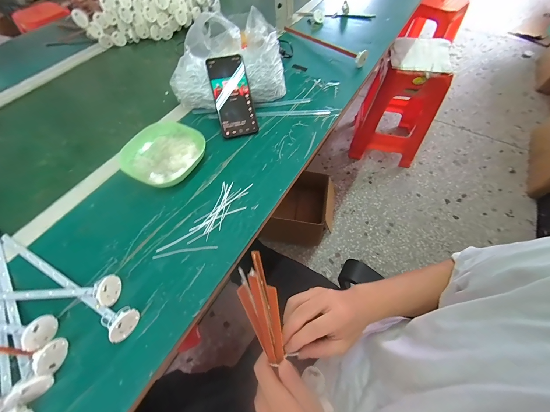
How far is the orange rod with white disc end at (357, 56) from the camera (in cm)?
65.0
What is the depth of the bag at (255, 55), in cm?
52.9
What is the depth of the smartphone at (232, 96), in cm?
48.0
